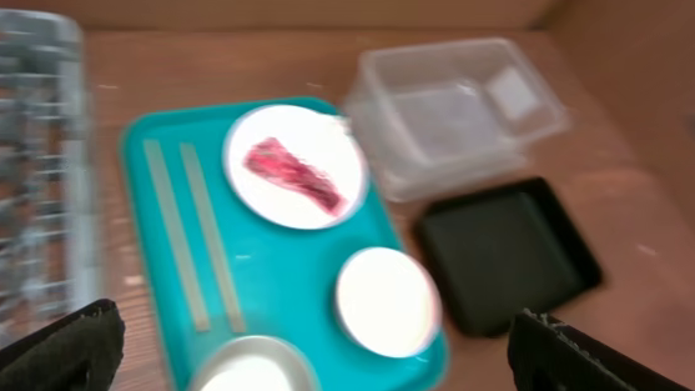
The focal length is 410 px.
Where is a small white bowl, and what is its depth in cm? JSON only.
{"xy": [386, 291], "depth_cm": 48.3}
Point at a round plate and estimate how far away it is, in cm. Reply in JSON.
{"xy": [308, 131], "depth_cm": 57.2}
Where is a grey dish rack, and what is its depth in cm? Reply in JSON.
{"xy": [6, 201], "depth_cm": 40.4}
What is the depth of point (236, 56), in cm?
61.7
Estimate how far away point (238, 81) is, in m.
0.595
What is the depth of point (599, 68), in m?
0.869
